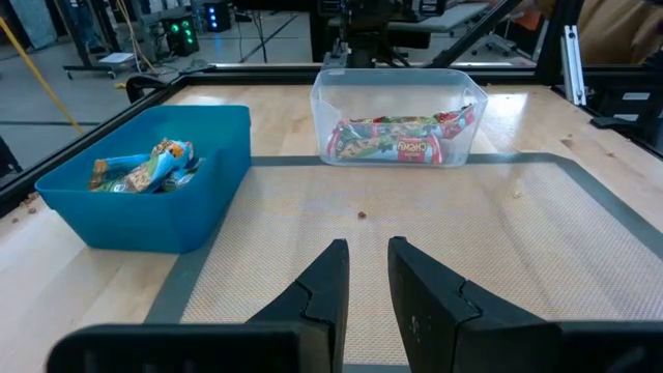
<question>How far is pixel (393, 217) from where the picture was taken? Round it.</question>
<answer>0.32 meters.</answer>
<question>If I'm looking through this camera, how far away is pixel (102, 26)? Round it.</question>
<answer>3.25 meters.</answer>
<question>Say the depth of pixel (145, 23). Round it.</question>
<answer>3.57 meters.</answer>
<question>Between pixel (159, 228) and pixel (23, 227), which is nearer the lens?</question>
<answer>Pixel (159, 228).</answer>
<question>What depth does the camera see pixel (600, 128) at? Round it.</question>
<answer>0.48 meters.</answer>
